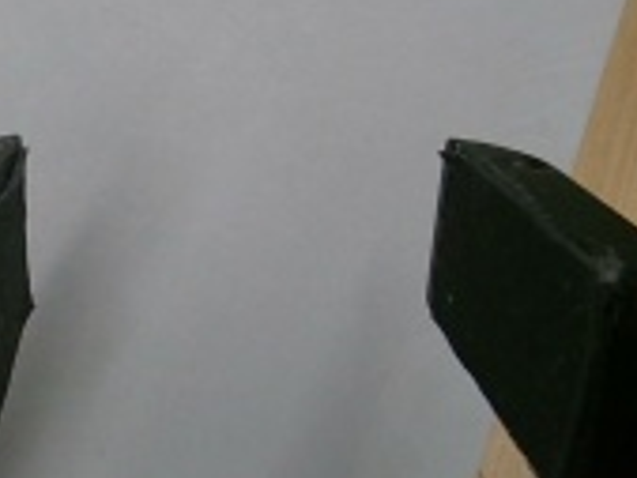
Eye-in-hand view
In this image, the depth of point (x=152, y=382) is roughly 147 millimeters.
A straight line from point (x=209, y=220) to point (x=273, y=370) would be 31 millimeters long.
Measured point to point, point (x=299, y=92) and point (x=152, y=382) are 69 millimeters apart.
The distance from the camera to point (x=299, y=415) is 158 millimeters.
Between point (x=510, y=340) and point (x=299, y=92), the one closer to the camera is point (x=510, y=340).
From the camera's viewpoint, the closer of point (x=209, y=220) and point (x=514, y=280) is point (x=514, y=280).
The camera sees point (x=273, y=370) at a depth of 158 millimeters.
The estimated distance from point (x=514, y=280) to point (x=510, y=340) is 7 millimeters.
